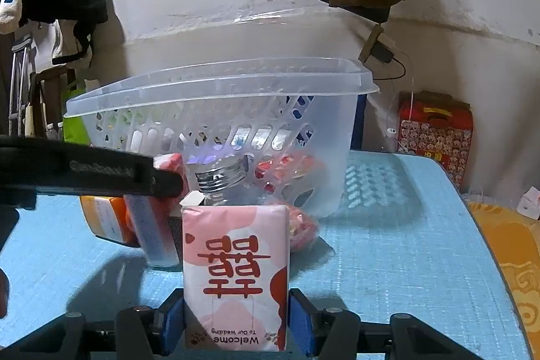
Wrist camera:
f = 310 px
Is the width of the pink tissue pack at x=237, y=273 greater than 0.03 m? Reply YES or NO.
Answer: YES.
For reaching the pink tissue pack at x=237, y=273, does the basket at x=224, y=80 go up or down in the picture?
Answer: Down.
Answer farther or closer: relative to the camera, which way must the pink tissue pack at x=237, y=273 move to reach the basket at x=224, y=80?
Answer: Farther.
